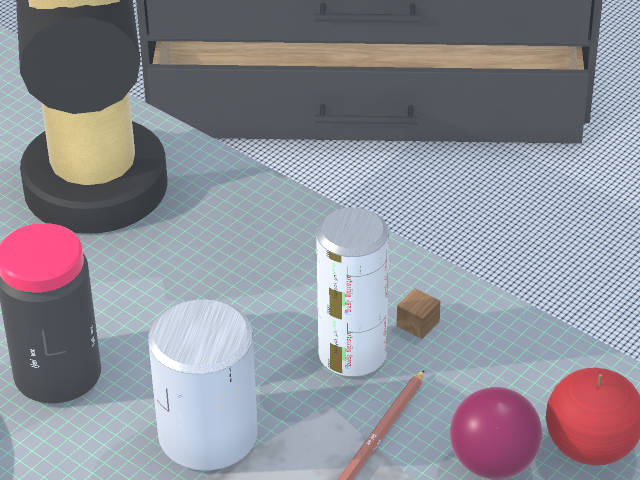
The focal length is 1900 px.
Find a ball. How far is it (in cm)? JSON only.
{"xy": [496, 433], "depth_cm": 134.1}
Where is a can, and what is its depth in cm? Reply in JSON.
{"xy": [204, 384], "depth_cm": 132.8}
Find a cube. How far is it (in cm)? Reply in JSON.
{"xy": [418, 313], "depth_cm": 147.9}
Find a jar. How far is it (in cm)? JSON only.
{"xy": [48, 313], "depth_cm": 137.6}
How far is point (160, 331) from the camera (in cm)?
134.6
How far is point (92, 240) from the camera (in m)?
1.583
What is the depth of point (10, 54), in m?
1.777
